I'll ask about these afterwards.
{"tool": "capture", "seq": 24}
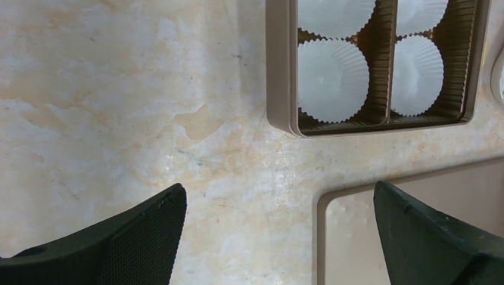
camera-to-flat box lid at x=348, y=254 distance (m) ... 0.368
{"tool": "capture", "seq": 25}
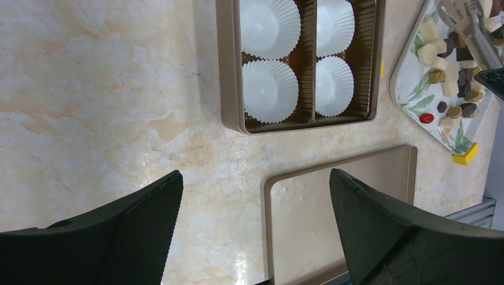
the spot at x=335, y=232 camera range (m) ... 0.434
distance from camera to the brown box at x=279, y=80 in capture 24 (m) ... 0.272
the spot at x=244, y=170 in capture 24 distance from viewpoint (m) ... 0.311
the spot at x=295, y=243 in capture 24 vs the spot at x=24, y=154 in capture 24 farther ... spot at x=295, y=243 in capture 24
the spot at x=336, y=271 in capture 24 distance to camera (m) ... 0.368
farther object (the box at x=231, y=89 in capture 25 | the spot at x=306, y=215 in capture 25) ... spot at x=306, y=215 in capture 25
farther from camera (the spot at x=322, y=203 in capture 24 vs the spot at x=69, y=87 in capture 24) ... spot at x=322, y=203 in capture 24
